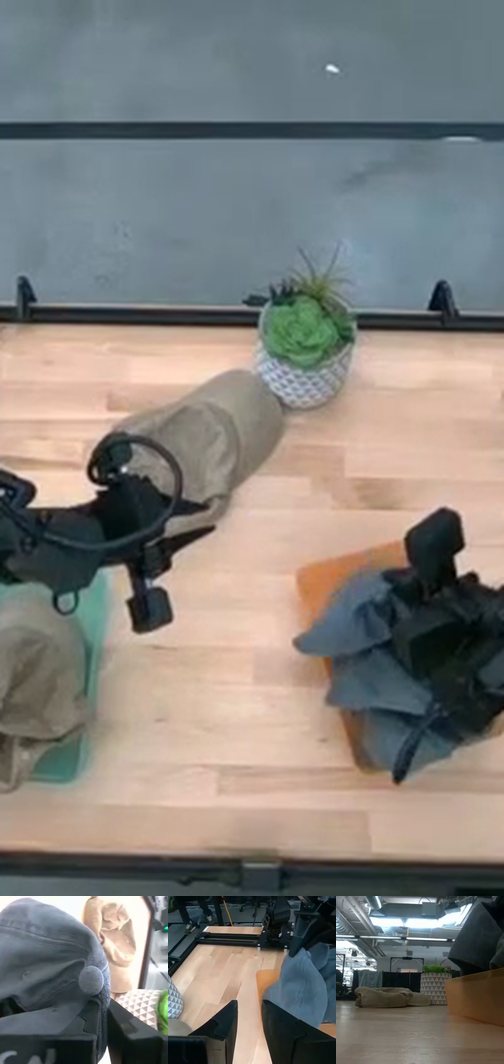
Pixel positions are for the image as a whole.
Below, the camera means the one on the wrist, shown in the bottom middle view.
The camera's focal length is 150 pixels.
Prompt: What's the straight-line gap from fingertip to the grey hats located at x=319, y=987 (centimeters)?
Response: 21.7

